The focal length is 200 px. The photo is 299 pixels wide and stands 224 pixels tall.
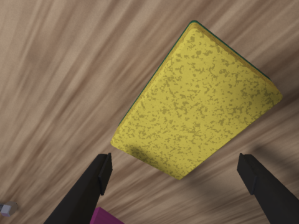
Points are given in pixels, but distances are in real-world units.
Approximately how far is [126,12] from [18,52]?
0.086 metres

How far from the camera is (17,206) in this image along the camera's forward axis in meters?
0.287

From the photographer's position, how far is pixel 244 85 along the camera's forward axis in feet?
0.346

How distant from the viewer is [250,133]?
6.03 inches

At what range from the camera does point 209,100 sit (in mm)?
115

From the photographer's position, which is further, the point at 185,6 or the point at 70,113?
the point at 70,113

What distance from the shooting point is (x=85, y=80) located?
0.152m

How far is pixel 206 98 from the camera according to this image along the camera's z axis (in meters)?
0.114

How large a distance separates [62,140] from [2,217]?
0.226m

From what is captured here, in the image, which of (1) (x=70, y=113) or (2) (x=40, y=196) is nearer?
(1) (x=70, y=113)

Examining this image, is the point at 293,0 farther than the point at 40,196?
No

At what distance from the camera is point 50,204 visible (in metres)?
0.273

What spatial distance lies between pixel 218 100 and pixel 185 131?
3.1cm

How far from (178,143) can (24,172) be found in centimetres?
19.5

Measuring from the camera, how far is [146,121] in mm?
132

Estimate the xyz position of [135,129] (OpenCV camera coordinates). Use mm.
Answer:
(-9, 12, 138)

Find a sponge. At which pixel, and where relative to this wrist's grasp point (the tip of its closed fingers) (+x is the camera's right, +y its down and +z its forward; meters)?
(194, 104), offset (0.011, -0.035, -0.003)

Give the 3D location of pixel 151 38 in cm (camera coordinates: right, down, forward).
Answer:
(0.2, -4.6, 12.5)
